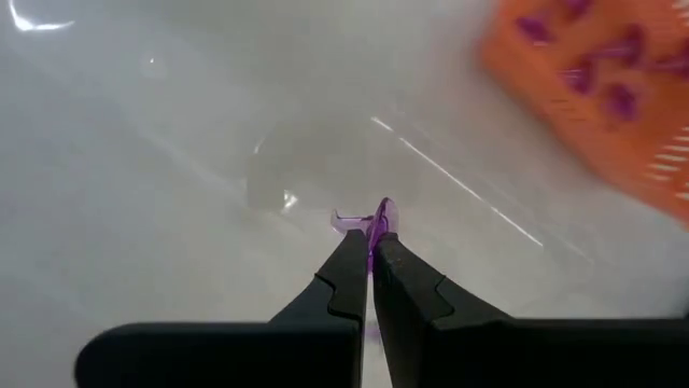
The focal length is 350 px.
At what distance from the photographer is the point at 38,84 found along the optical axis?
18.8 cm

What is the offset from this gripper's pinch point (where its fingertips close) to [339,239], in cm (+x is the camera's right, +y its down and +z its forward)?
(-1.2, 1.0, 10.0)

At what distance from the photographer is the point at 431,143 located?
20.4 centimetres

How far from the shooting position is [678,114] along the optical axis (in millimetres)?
207

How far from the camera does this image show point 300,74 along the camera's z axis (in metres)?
0.194

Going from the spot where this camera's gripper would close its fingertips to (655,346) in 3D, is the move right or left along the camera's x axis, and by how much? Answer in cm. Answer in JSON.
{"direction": "right", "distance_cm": 2.2}

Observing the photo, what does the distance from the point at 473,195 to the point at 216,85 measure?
16.0cm

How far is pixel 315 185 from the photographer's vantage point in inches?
8.03

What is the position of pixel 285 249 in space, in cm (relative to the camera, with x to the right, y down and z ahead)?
(-3.4, 3.4, 20.9)

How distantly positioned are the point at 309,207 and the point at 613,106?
18.9 cm

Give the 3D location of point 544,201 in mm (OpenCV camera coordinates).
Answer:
(123, 5, 212)

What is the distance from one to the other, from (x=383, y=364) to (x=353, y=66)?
0.603ft

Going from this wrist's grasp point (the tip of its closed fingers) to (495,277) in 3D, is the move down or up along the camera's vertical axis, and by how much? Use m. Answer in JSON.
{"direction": "down", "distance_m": 0.035}

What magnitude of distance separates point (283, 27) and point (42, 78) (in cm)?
13.4

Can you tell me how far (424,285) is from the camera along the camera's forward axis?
0.072 meters

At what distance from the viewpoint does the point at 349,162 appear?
0.665 feet

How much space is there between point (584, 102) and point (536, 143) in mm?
50

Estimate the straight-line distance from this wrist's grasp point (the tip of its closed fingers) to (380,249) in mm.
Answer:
18

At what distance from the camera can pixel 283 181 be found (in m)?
0.203

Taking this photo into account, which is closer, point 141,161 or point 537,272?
point 141,161

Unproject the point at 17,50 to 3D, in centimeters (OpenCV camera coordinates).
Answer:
(-17.3, -7.6, 18.5)

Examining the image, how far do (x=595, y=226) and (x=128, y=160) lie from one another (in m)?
0.283

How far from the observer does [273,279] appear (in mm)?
211

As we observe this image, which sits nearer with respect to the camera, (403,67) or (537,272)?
(403,67)
